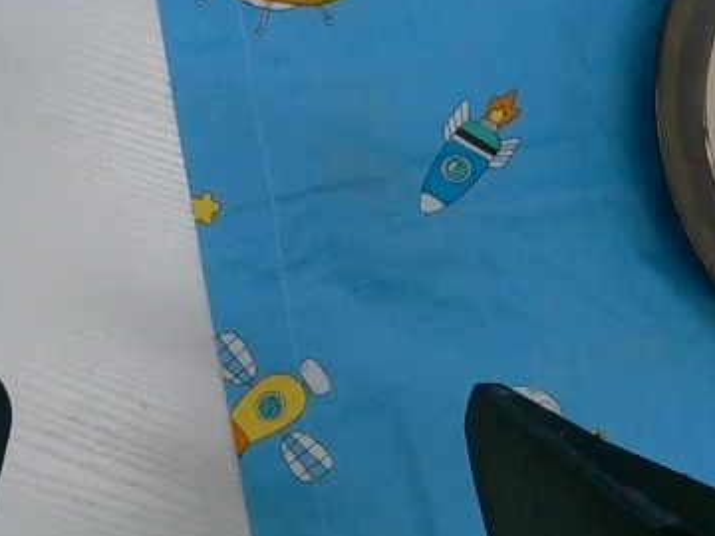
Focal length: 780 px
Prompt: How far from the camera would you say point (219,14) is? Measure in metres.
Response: 0.294 m

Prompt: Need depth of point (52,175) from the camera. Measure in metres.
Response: 0.286 m

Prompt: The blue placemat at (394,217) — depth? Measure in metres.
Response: 0.301 m

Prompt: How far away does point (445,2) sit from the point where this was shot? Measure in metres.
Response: 0.305 m

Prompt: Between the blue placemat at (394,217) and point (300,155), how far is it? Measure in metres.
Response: 0.043 m

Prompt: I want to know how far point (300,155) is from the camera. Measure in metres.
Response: 0.297 m

